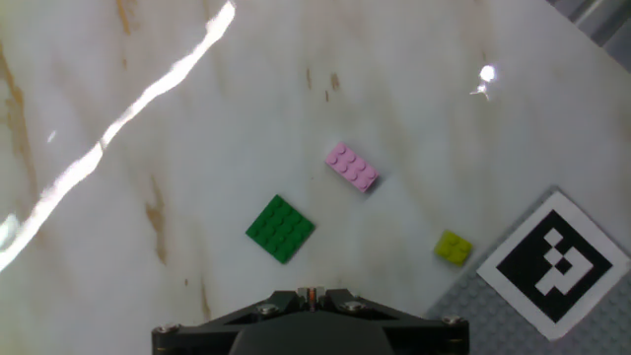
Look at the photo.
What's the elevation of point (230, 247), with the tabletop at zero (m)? 0.000 m
